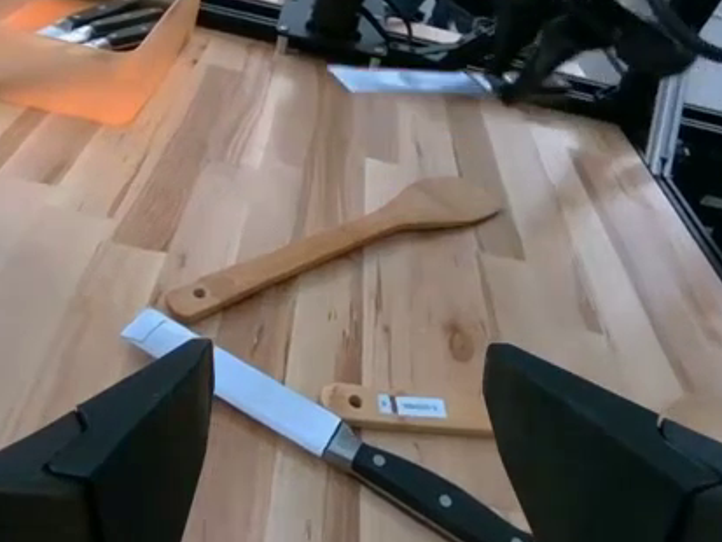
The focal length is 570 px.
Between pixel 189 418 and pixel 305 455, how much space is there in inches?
8.30

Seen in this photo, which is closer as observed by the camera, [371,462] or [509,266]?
[371,462]

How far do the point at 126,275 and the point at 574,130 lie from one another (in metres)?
0.55

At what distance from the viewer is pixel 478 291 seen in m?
0.42

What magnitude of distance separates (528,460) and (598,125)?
0.70m

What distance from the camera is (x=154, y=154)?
1.439ft

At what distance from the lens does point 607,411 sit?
0.08 meters

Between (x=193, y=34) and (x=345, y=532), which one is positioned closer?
(x=345, y=532)

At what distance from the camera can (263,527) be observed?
25.4 cm

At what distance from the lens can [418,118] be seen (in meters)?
0.61

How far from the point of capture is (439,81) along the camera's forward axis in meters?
0.69

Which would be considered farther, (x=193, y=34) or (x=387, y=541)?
(x=193, y=34)

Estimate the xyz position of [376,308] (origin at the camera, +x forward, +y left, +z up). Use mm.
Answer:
(379, -9, -25)

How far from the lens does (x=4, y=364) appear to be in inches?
10.76

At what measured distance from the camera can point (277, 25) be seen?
2.113 ft

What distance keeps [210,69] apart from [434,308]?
1.162 ft

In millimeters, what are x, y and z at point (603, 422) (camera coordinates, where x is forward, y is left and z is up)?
(77, -32, -20)

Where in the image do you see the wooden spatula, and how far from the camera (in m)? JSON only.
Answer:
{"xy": [334, 252], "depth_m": 0.396}
